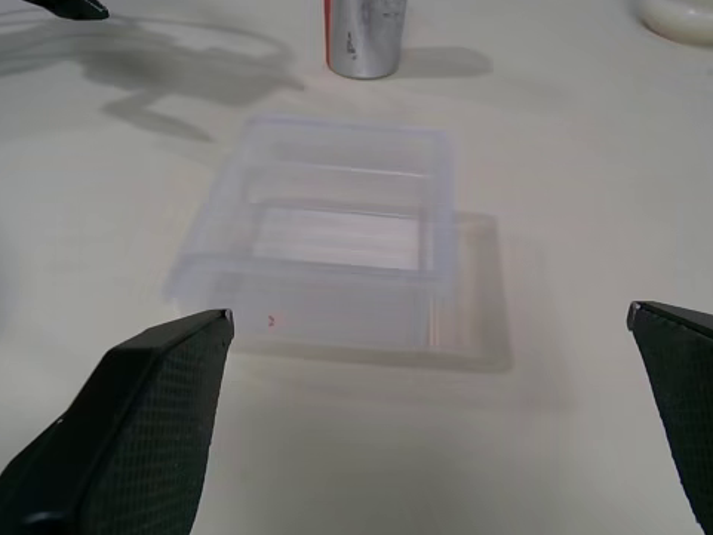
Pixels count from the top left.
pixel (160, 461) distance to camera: 7.2 centimeters.
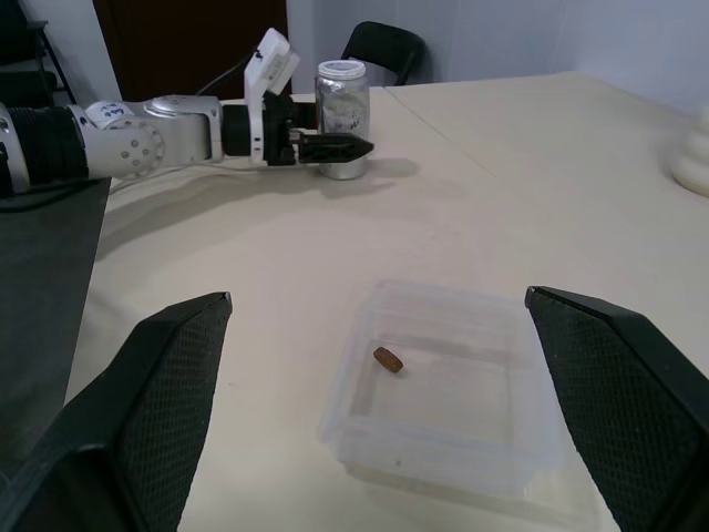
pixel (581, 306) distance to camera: 8.2 centimeters.
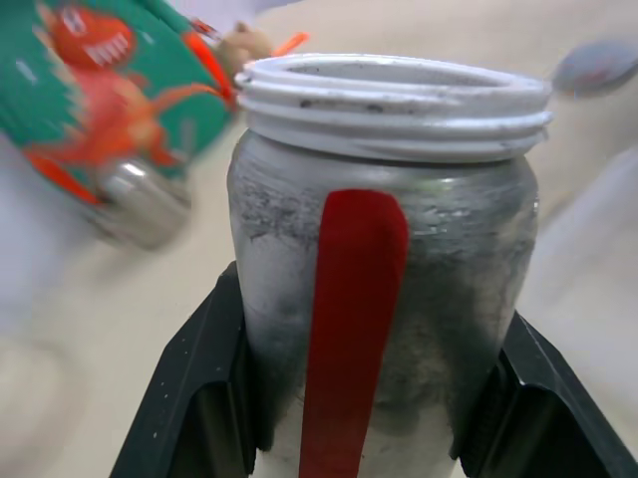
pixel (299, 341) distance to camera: 5.7 centimeters.
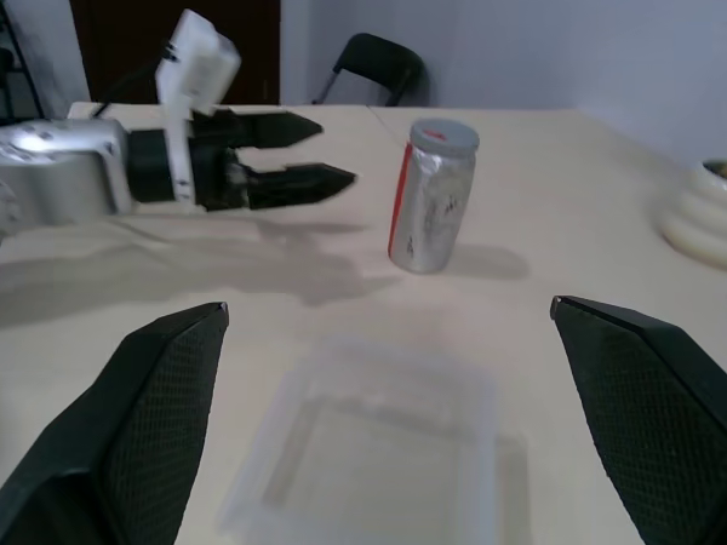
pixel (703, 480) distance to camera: 6.2 centimeters.
